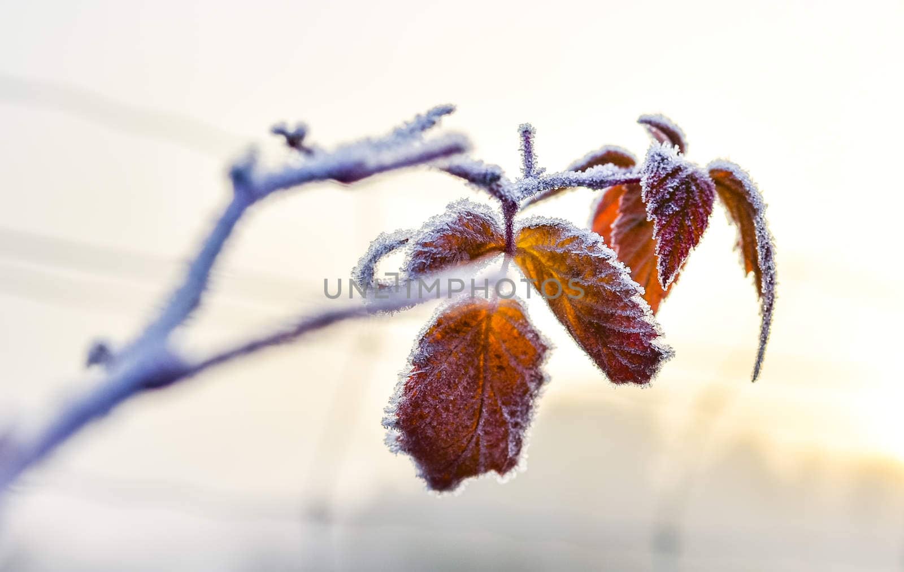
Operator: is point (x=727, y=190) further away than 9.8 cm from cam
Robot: yes
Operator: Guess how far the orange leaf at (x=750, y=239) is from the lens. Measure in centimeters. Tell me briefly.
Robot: Estimated at 19.4 cm.
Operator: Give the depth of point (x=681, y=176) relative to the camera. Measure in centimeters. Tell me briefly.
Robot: It's roughly 17.8 cm from the lens.
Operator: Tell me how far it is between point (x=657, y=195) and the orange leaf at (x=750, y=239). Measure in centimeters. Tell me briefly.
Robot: Straight line: 3.0 cm.
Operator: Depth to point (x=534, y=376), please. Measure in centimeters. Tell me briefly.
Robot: 18.2 cm from the camera.
